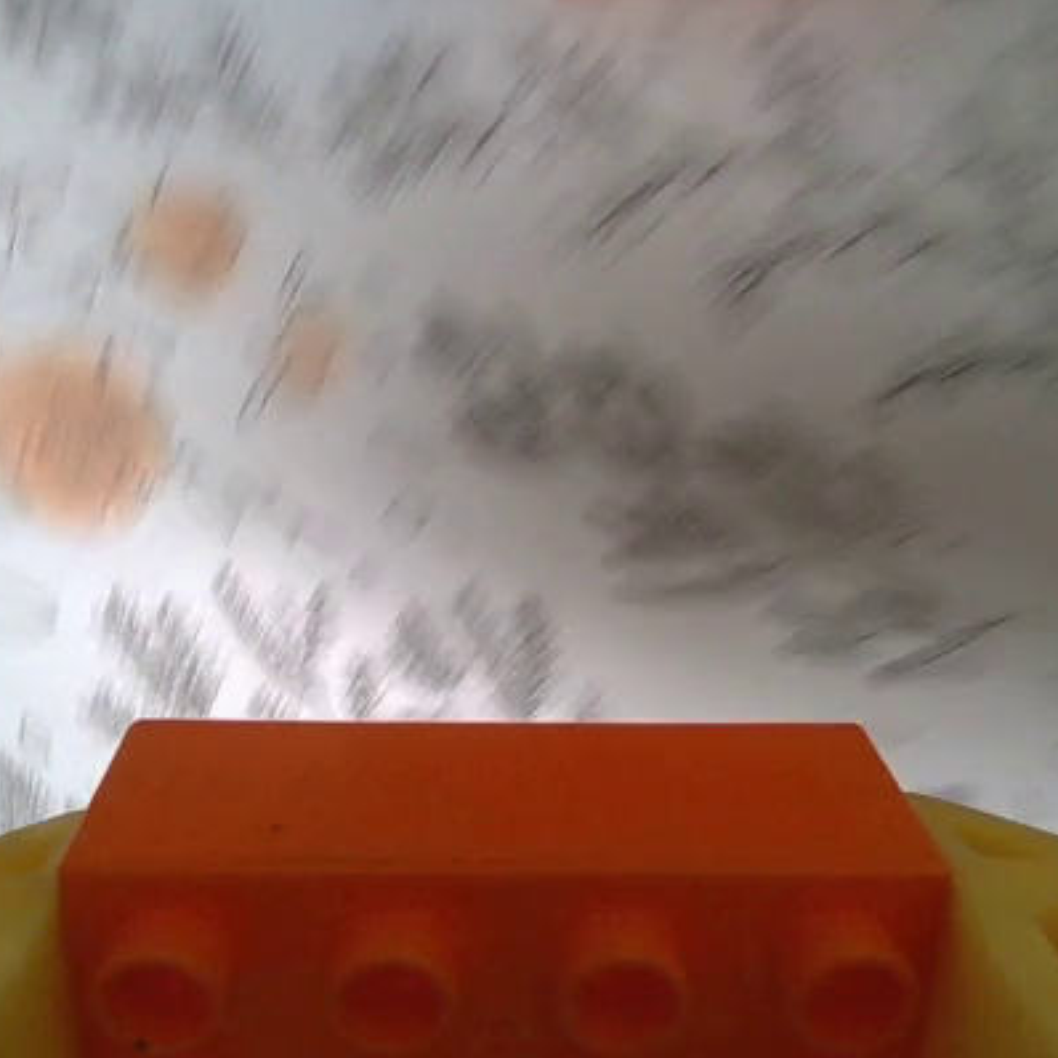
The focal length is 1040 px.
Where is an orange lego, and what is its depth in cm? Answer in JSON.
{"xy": [362, 913], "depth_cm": 6.8}
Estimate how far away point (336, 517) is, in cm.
17.1
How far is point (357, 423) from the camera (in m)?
0.17
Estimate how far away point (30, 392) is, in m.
0.17
